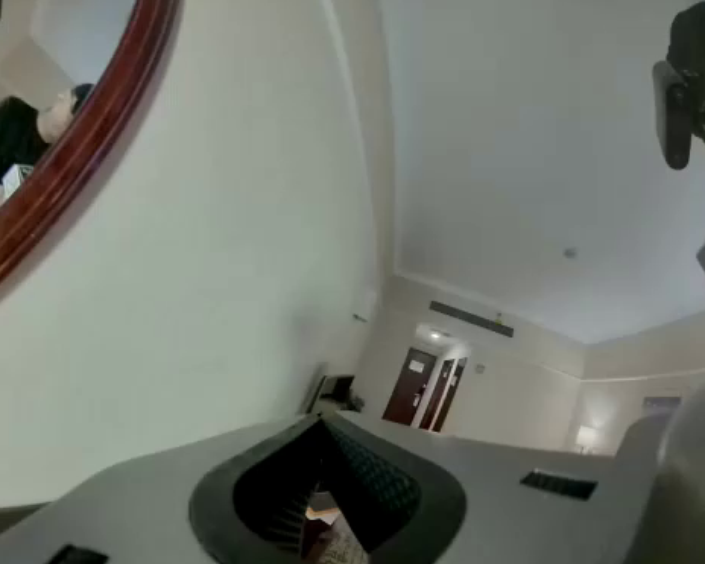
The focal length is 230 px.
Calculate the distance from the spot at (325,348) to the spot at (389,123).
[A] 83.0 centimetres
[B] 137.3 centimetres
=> [B] 137.3 centimetres
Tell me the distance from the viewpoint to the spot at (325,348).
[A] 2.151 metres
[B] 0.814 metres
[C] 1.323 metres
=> [C] 1.323 metres
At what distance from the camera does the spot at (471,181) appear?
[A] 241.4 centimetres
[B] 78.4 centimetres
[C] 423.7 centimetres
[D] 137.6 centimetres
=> [D] 137.6 centimetres
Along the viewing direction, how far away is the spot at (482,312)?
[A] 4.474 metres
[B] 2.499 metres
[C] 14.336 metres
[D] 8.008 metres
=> [B] 2.499 metres
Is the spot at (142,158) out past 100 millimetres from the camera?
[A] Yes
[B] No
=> [A] Yes
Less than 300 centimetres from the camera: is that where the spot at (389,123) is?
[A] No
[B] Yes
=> [B] Yes
